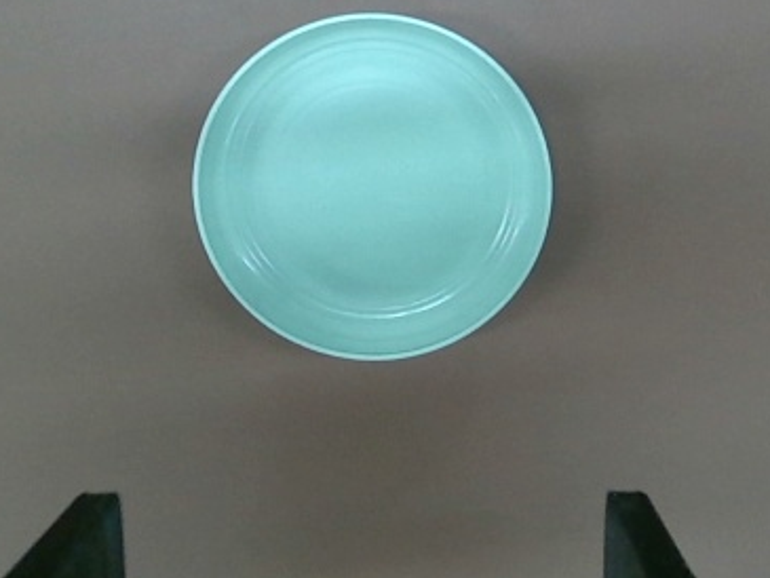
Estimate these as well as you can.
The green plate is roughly 19.6 cm across.
